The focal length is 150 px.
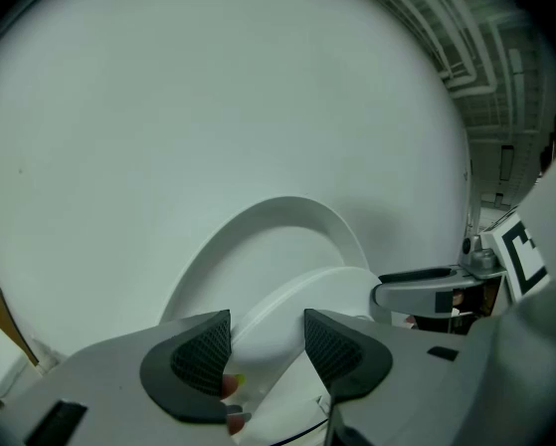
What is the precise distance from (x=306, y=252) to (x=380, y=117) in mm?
483

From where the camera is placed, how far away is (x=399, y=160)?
41.3 cm

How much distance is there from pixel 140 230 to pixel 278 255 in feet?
0.719

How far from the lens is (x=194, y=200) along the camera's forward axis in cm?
21.9

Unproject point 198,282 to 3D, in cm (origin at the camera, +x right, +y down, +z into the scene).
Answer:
(-9.2, 6.8, 15.1)

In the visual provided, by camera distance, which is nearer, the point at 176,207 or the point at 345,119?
the point at 176,207

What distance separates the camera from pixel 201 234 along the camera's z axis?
223 millimetres

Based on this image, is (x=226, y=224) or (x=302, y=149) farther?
(x=302, y=149)

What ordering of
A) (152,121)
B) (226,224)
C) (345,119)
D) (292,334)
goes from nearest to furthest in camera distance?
(292,334), (226,224), (152,121), (345,119)

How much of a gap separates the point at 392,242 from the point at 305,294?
0.498m

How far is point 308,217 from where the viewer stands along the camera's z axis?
9.37 inches

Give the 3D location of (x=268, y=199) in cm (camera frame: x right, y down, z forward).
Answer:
(-1.2, -2.8, 18.1)

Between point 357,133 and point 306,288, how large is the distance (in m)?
0.407

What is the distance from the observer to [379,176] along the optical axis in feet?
1.238

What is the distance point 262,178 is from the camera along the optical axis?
0.263 meters

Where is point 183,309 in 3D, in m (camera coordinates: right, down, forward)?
(-0.108, 0.097, 0.136)

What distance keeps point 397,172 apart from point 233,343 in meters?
0.586

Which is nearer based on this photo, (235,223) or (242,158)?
(235,223)

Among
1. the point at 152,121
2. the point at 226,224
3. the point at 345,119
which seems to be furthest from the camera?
the point at 345,119

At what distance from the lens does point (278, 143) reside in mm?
268

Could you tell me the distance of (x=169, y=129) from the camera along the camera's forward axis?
0.649 ft

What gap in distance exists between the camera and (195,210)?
22.0cm

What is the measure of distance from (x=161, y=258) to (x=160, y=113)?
0.248m
